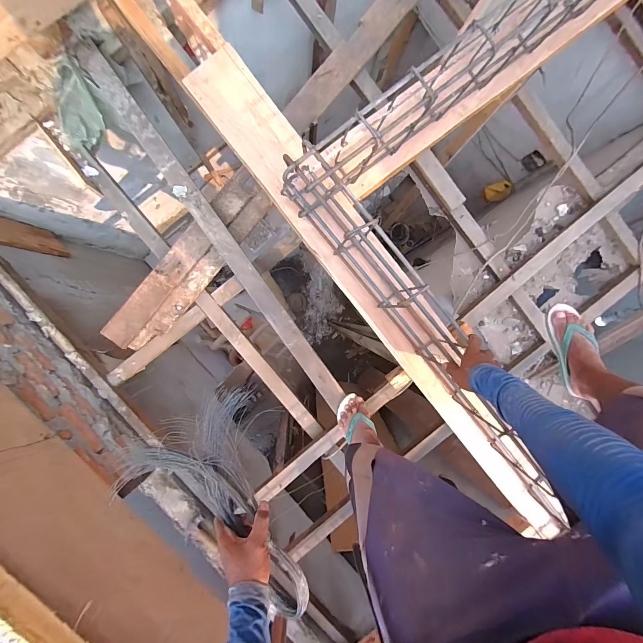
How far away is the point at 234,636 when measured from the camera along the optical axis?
404mm

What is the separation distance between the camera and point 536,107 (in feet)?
3.891

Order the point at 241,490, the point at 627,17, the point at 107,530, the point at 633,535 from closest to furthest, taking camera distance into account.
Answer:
the point at 633,535, the point at 241,490, the point at 107,530, the point at 627,17

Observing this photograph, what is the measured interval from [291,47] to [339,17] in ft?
0.866

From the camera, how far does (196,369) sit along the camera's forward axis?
2.018 metres

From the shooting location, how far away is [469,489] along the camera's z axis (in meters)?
1.133

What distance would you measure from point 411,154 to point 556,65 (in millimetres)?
1180

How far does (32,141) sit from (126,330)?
2.742ft

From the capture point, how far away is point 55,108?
42.30 inches

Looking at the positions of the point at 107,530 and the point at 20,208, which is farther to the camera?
the point at 20,208

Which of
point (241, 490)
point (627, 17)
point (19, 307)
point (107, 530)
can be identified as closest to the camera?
point (241, 490)

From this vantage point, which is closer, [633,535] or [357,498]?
[633,535]

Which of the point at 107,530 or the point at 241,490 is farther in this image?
the point at 107,530

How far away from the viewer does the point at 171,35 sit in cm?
106.2

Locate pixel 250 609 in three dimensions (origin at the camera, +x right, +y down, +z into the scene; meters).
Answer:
(-0.099, 0.400, 0.422)

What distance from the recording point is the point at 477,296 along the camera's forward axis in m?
1.227

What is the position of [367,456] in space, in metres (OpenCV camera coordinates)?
(0.091, 0.266, 0.601)

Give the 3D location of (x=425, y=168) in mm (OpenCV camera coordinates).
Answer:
(387, -573, 1134)

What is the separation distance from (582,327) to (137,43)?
1.665m

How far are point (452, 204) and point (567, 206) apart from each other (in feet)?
1.645

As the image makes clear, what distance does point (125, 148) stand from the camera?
1.489 m

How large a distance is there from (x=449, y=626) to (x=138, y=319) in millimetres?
1138

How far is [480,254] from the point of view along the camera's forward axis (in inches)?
48.41
